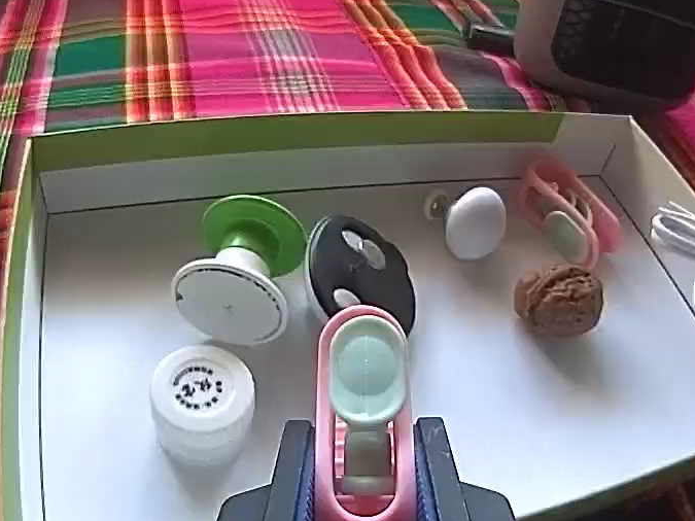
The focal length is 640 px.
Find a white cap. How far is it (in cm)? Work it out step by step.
Position in the image: (202, 407)
Edge pixels: (151, 412), (254, 401)
Size in the image = √((254 - 151)² + (412 - 401)²) = 104 px
True size ≈ 2.6 cm
Distance from the camera = focal length × true size / size in the image = 640 × 2.6 / 104 = 16.0 cm
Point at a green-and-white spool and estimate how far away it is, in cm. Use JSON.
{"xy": [238, 267], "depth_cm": 16.0}
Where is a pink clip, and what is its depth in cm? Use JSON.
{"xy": [363, 412], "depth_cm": 10.9}
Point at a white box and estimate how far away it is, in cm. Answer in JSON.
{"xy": [22, 360], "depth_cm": 14.6}
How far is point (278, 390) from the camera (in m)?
0.18
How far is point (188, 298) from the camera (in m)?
0.17
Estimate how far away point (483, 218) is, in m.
0.21
